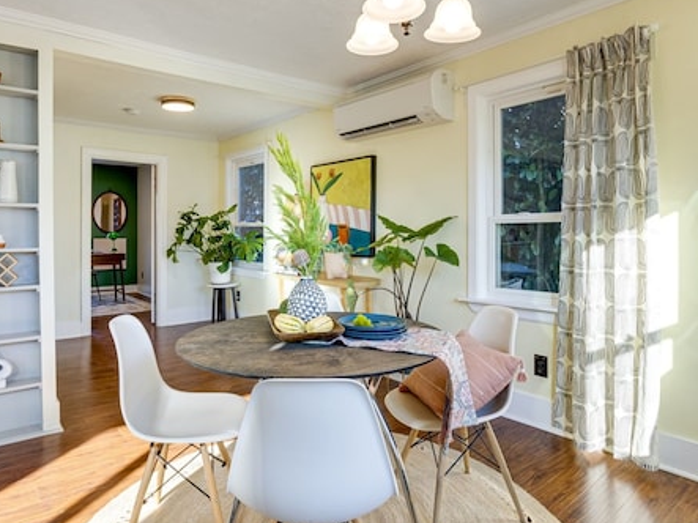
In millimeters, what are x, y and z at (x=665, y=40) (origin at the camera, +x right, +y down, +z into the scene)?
(1581, -1113, 2452)

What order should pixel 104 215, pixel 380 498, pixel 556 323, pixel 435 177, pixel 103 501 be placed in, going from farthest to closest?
pixel 104 215
pixel 435 177
pixel 556 323
pixel 103 501
pixel 380 498

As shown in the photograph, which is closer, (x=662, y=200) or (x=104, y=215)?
(x=662, y=200)

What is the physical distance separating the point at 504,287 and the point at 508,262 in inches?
6.8

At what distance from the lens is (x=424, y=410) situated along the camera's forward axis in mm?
1961

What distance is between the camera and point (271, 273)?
17.8ft

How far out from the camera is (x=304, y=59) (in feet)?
11.2

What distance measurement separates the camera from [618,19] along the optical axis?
8.57ft

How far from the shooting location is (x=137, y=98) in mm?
4251

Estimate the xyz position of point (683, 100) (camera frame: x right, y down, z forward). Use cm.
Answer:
(163, -79, 241)

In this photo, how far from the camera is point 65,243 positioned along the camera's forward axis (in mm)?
5122

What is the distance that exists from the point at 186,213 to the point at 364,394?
17.2 feet

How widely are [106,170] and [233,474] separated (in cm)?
832

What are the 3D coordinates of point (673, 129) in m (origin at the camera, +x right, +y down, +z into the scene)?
(1.61, -0.66, 2.45)

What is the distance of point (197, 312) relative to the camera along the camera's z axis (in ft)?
20.4

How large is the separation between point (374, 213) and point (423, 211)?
521 mm

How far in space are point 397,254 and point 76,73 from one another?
2.89m

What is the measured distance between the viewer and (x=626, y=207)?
2.51 m

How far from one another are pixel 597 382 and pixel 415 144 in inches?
80.4

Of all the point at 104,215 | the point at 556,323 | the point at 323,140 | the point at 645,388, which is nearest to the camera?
the point at 645,388

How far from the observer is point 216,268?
18.5 feet

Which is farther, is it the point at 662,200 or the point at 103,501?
the point at 662,200

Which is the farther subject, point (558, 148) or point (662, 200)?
point (558, 148)
